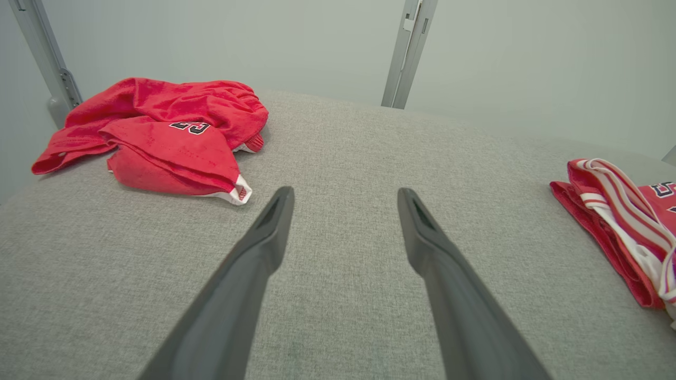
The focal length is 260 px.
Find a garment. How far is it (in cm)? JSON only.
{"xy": [177, 127], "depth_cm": 24.6}
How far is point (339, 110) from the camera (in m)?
0.413
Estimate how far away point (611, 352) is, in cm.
17.4
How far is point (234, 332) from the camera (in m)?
0.063
